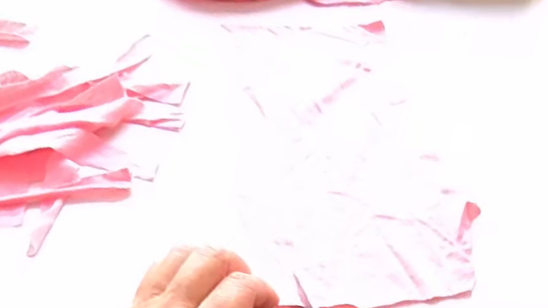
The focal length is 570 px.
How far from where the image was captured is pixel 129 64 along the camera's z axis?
487mm

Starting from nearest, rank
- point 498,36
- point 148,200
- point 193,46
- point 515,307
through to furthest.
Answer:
point 515,307 → point 148,200 → point 193,46 → point 498,36

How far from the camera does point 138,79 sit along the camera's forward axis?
0.471 m

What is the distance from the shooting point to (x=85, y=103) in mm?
429

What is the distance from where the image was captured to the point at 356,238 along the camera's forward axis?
36.8 cm

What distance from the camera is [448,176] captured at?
417 millimetres

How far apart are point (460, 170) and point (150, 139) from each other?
22.8cm

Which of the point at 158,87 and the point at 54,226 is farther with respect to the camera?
the point at 158,87

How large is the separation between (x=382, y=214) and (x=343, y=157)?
0.056 meters

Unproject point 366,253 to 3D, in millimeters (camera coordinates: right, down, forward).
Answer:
(58, 63, 361)

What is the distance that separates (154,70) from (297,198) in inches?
7.03

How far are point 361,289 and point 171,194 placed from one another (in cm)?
13.9

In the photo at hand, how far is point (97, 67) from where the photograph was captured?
473mm

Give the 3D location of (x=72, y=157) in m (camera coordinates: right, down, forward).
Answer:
(-0.138, 0.003, 0.394)

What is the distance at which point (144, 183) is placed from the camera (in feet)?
1.287

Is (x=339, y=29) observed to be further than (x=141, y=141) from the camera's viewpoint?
Yes

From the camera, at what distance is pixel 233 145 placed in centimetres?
42.1

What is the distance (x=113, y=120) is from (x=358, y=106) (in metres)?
0.191

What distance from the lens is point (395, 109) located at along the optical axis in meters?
0.466

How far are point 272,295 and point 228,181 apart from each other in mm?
109

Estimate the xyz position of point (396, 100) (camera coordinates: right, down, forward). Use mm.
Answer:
(101, -44, 476)

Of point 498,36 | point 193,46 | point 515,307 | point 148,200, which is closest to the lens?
point 515,307

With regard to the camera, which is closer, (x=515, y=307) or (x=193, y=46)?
(x=515, y=307)
